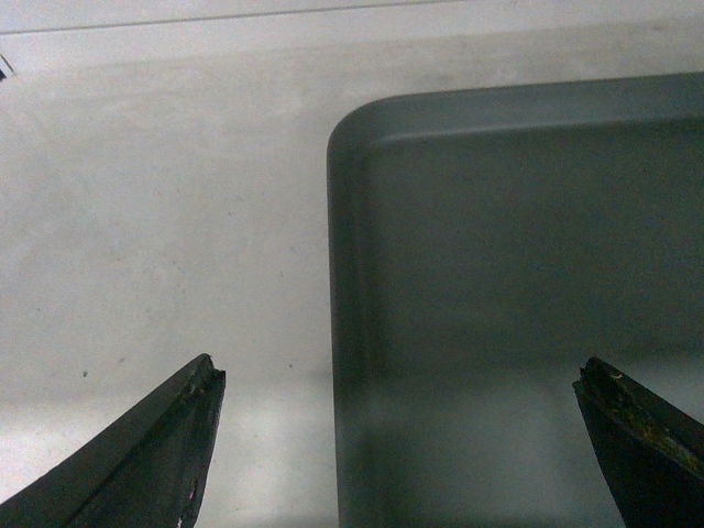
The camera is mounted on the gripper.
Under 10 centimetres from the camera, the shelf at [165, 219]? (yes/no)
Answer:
no
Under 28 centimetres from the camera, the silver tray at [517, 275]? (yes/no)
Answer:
yes
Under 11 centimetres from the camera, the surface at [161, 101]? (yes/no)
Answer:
no
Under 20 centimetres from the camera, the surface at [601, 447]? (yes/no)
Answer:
yes
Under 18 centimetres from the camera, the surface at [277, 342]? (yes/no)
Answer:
yes
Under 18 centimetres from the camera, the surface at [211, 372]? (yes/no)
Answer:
yes
